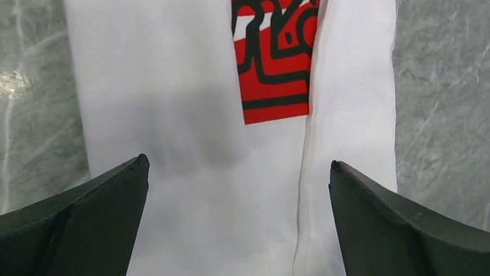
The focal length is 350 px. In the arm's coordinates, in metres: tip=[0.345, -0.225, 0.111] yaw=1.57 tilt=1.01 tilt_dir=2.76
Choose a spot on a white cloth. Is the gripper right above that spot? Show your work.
White cloth: at (236, 256)
Going straight down, the gripper lands at: (170, 153)
Offset right in the image ≈ 0.053 m
Offset up in the image ≈ -0.078 m
Image right, in the arm's axes = (cos(yaw), sin(yaw)) = (cos(1.57), sin(1.57)) = (0.001, 1.000)
Image up, in the arm's axes = (-sin(yaw), cos(yaw)) = (-1.000, 0.001)
Move = offset right × image right + offset up × image up = 0.053 × (0.001, 1.000) + (-0.078) × (-1.000, 0.001) = (0.078, 0.053) m
Goal = tip + move = (0.345, -0.225) + (0.078, 0.053) = (0.423, -0.172) m
Distance to move = √(0.078² + 0.053²) = 0.094 m
Lined up (within 0.02 m)? 0.094 ≥ 0.02, so no
